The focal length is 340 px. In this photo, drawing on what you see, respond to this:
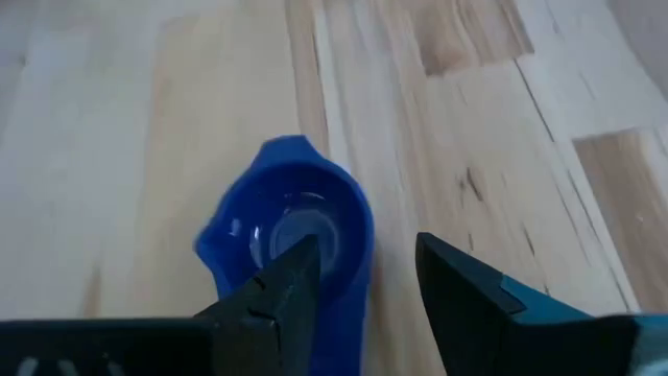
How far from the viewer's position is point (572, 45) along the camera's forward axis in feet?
0.442

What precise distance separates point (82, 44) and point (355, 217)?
0.203 m

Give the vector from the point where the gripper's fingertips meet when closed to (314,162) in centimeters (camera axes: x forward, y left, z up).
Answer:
(1.0, 1.9, 2.8)

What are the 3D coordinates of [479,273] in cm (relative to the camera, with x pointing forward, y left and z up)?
(7.7, -3.2, -1.9)

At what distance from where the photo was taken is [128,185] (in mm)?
156

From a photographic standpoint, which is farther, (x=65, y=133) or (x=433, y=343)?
(x=65, y=133)

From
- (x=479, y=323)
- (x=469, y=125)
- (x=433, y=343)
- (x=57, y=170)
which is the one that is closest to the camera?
(x=479, y=323)

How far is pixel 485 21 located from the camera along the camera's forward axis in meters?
0.147

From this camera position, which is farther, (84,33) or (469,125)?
(84,33)

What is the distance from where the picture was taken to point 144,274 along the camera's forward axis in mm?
139

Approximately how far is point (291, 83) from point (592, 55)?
12.4 centimetres

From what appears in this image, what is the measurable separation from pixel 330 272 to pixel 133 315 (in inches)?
3.36

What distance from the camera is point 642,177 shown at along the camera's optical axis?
11.3cm

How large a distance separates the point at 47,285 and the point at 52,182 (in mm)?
52

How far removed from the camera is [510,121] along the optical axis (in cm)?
12.9

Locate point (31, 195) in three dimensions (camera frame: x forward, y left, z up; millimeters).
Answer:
(167, 152, -3)

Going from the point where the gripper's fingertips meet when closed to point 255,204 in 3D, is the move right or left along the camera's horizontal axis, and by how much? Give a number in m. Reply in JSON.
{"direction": "left", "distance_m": 0.041}

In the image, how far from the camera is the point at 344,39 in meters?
0.160

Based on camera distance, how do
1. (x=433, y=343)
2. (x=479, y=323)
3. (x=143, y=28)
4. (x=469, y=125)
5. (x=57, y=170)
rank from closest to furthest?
(x=479, y=323) < (x=433, y=343) < (x=469, y=125) < (x=57, y=170) < (x=143, y=28)

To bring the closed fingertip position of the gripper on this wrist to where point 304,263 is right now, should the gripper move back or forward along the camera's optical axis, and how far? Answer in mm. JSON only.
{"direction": "back", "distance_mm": 28}

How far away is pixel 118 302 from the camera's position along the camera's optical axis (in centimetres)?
13.7

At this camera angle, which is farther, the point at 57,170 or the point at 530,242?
the point at 57,170

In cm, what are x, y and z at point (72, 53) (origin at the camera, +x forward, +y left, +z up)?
(19.9, 15.8, 8.0)

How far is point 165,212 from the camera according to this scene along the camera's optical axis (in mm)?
147

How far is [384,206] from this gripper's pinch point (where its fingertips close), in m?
0.023
